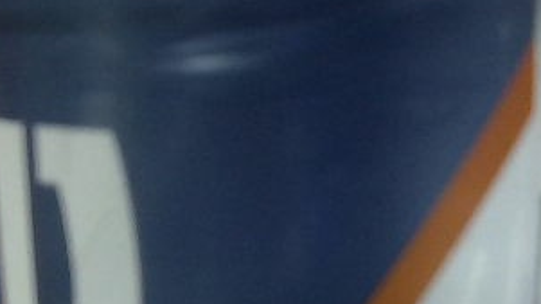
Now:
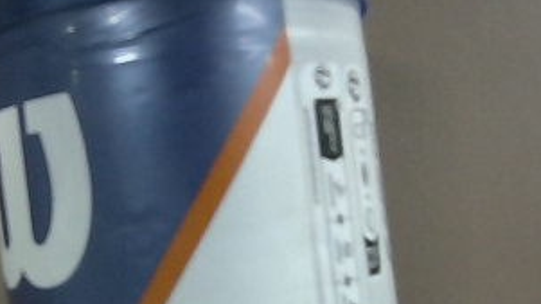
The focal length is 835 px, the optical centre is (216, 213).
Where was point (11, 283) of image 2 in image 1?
moved
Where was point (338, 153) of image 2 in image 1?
moved
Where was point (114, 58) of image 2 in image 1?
moved
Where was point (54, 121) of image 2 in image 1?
moved
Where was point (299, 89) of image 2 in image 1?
moved
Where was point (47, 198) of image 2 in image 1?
moved
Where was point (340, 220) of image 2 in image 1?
moved
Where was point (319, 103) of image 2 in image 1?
moved
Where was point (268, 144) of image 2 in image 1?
moved
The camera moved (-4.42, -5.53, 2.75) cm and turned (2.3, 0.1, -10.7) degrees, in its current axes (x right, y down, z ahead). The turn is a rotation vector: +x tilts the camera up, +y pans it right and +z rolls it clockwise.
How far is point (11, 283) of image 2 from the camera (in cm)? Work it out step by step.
Same point in image 1: it moved, so can't triangulate
Depth: about 14.1 cm
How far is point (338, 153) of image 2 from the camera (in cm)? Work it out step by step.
Same point in image 1: it moved, so can't triangulate
Depth: about 13.4 cm
